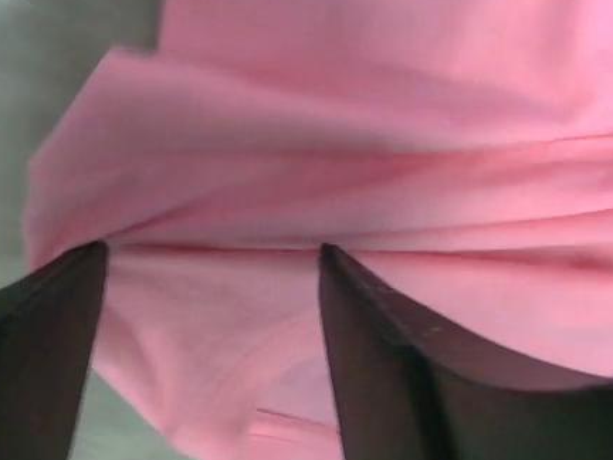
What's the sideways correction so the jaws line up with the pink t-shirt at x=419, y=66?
From here, 5.1 centimetres to the right.
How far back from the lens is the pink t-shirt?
Somewhere near 13.4 centimetres.
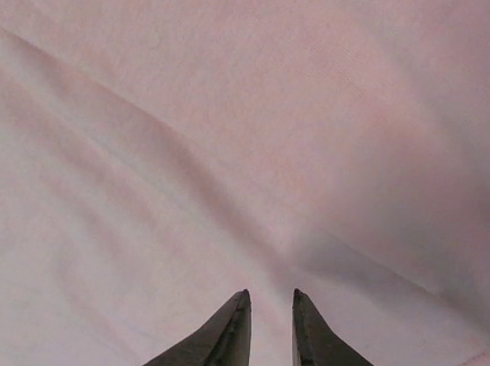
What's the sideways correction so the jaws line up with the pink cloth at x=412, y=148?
From here, 4.1 centimetres to the right.
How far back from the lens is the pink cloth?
Somewhere near 13.1 centimetres.
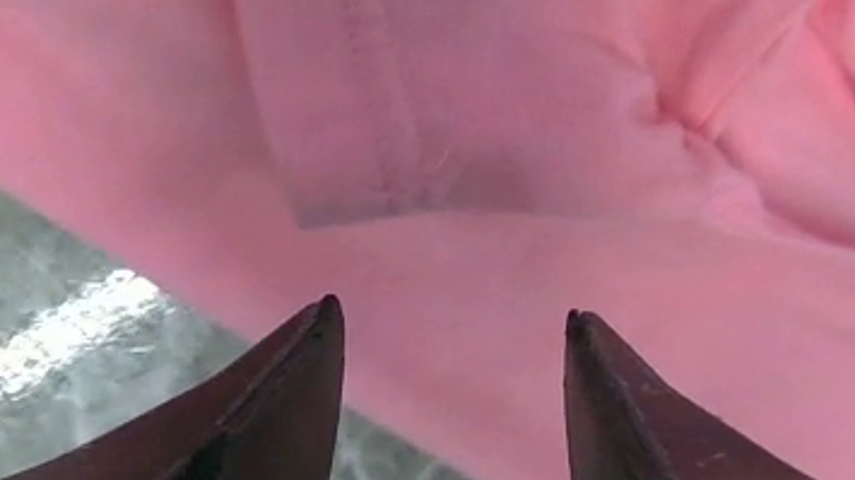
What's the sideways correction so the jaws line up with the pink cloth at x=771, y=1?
From here, 6.2 centimetres to the right.
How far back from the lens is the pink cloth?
Somewhere near 18.8 centimetres.
